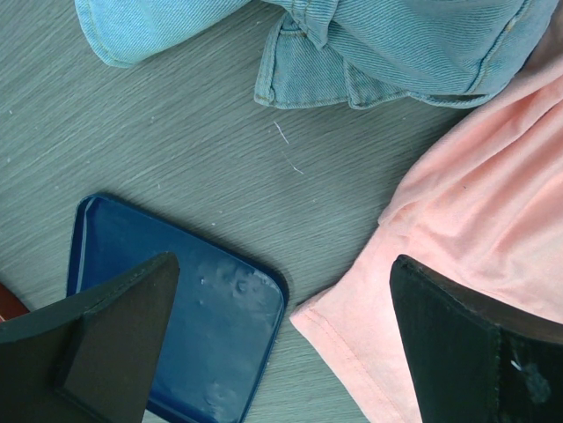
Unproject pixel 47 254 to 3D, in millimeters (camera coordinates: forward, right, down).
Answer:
(351, -215, 39)

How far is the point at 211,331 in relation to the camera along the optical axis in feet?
1.008

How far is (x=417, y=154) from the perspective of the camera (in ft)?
0.728

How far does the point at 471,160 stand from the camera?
195mm

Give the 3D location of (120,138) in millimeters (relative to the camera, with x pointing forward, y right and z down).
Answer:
(288, -121, -55)

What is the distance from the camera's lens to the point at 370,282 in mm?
247

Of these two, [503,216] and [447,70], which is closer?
[447,70]

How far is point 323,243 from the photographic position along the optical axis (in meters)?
0.257

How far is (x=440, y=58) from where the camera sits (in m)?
0.154

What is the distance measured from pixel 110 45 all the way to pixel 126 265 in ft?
0.569

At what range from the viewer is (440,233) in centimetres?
22.5

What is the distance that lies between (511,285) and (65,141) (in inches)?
13.20

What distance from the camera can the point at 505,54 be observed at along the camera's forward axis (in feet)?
0.470

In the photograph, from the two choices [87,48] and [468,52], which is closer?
[468,52]

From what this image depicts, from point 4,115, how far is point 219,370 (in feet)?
0.911

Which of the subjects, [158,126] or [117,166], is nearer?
[158,126]

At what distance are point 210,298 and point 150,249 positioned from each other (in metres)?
0.062

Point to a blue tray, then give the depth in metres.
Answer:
(218,336), 0.306 metres
